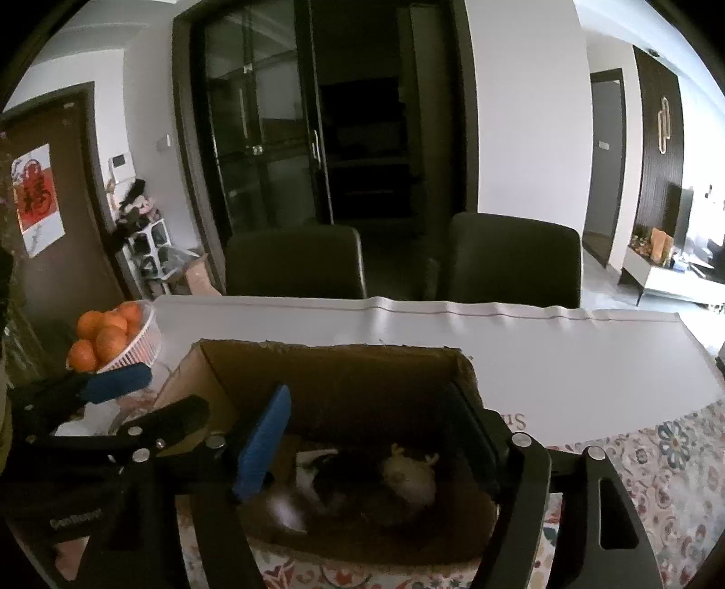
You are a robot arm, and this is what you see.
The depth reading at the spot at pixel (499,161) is 99.6 centimetres.
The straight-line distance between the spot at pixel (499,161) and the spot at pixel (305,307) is 105.8 centimetres.
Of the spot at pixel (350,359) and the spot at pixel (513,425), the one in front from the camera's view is the spot at pixel (350,359).
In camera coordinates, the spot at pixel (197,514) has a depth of 4.7 centimetres.
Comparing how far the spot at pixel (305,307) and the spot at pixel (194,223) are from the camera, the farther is the spot at pixel (194,223).
